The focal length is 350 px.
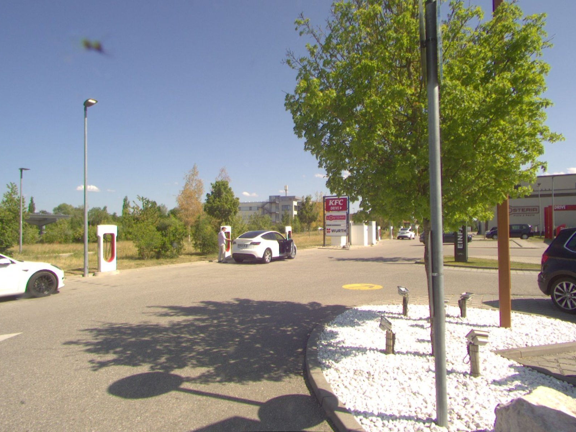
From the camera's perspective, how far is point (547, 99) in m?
2.80

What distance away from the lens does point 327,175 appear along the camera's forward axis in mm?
4742

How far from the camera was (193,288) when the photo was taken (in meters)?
9.83

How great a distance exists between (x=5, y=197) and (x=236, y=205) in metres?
25.5

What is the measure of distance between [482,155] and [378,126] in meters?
0.93

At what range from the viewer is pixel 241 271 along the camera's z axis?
1412 centimetres

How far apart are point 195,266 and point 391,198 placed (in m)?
14.1

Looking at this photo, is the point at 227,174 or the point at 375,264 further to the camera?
the point at 227,174

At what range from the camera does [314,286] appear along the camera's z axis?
959 centimetres

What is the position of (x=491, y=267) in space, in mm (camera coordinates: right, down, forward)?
(7659, 1866, 13385)

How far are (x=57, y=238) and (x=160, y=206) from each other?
44.3 feet

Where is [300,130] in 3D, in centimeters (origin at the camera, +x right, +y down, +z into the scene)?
(13, -91, 395)

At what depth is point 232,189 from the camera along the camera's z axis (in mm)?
30016

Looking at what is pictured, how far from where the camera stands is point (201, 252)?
21.4 m

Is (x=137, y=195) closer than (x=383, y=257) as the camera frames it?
No

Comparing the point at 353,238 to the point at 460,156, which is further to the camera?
the point at 353,238

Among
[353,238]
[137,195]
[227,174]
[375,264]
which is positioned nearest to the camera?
[375,264]

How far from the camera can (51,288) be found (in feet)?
30.4

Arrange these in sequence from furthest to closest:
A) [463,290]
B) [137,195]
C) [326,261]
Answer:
[137,195], [326,261], [463,290]

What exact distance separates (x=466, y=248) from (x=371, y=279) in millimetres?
6120

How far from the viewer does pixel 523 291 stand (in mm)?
8624

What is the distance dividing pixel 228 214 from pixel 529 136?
27297 mm

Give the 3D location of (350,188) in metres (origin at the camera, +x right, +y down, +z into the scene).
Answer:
(0.74, -0.31, 4.22)
